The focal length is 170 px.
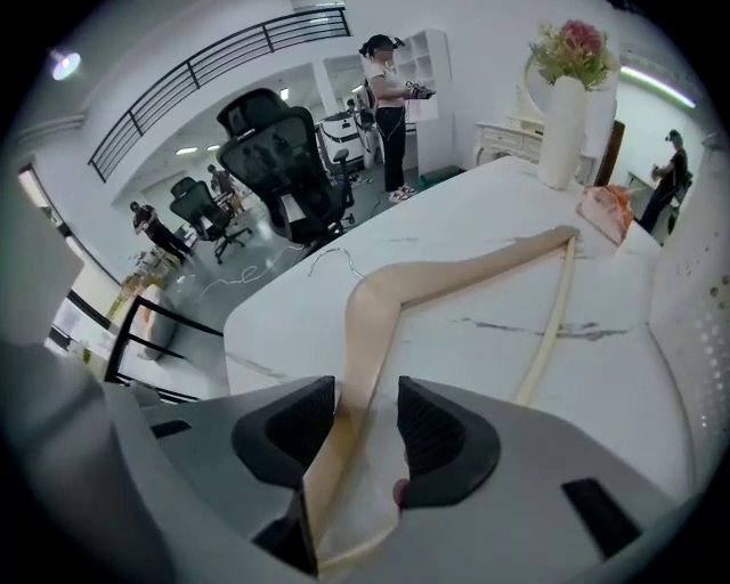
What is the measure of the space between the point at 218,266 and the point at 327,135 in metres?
2.660

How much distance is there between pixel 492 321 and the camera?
0.365 ft

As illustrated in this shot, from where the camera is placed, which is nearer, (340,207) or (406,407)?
(406,407)

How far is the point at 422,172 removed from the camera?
1.868 m

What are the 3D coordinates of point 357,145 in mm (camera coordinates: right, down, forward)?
(-156, -2577, 2448)

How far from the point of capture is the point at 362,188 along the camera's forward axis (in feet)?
7.076

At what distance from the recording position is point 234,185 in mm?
2611

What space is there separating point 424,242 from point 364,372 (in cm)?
14.0

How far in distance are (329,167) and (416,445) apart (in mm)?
3650

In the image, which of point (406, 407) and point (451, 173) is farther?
point (451, 173)

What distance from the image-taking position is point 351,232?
8.45 inches

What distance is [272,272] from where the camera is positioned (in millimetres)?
1501

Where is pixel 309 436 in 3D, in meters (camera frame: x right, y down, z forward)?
(-0.032, 0.080, 0.078)

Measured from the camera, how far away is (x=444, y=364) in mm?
105

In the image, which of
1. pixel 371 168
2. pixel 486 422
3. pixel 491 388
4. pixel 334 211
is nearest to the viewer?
pixel 486 422

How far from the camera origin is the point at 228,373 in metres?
0.135

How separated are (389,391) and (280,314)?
0.413 feet

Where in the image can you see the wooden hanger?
(468,268)
